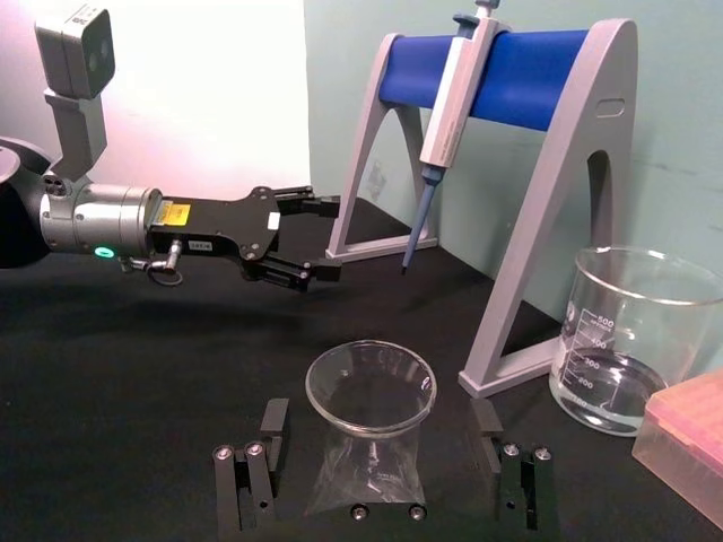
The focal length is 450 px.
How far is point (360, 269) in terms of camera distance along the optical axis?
566 mm

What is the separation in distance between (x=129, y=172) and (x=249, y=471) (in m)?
0.983

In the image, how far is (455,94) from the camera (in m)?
0.366

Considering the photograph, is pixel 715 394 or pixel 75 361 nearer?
pixel 715 394

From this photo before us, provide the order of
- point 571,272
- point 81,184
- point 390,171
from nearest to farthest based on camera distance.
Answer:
point 81,184 → point 571,272 → point 390,171

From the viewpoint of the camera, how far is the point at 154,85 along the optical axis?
0.904 meters

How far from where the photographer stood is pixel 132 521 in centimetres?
25.8

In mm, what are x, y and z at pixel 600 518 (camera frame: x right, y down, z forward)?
(146, 150, 266)

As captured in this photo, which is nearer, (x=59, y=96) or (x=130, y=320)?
(x=59, y=96)

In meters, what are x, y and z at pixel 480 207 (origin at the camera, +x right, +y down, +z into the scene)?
(0.152, -0.080, 0.553)

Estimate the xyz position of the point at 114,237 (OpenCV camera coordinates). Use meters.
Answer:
(-0.182, -0.025, 0.331)

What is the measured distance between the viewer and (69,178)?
30.7 cm

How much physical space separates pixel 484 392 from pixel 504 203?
248 mm

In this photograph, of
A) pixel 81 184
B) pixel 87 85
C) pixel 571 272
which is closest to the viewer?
pixel 87 85

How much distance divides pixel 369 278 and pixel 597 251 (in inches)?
10.35

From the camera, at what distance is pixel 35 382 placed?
36.3cm

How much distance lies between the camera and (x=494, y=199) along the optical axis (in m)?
0.530

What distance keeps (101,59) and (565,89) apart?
11.42 inches

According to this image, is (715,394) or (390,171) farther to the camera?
(390,171)

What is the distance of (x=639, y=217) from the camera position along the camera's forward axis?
372 mm

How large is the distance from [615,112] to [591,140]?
0.081ft

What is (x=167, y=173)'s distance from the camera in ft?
3.236

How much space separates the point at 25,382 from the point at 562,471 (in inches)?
16.49
